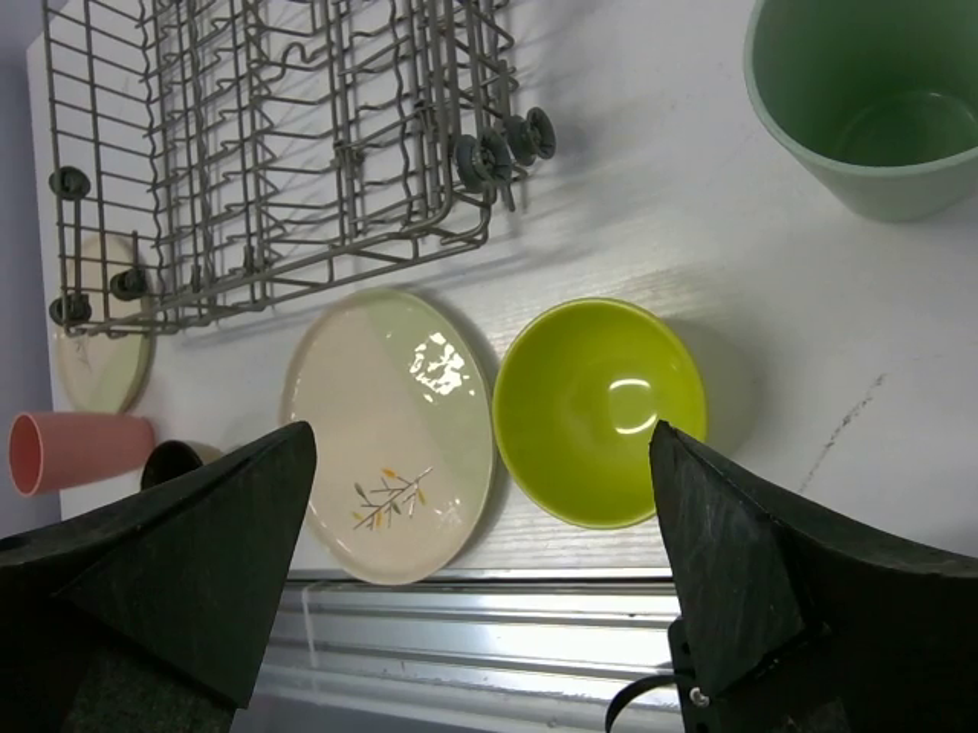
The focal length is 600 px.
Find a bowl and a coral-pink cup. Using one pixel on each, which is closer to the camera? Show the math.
Bowl: at (596, 370), depth ~ 33.0 cm
Coral-pink cup: at (58, 449), depth ~ 53.9 cm
Comparison: 33.0 < 53.9
Answer: bowl
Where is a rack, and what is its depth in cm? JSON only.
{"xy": [280, 151], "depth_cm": 50.3}
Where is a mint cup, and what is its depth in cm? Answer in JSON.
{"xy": [864, 84], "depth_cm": 25.3}
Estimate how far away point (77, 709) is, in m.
0.071
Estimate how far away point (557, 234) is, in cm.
36.4
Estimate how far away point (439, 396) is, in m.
0.406
